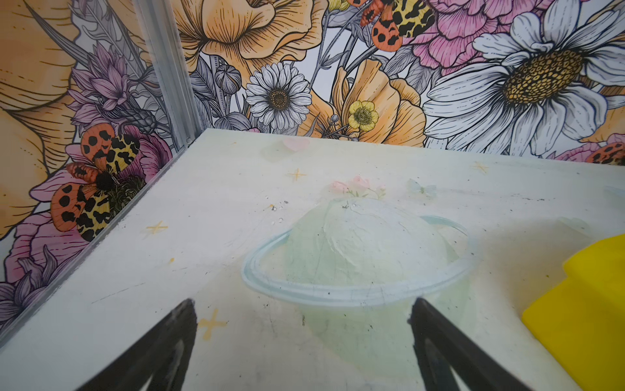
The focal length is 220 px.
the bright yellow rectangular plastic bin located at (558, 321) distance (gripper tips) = 22.2cm
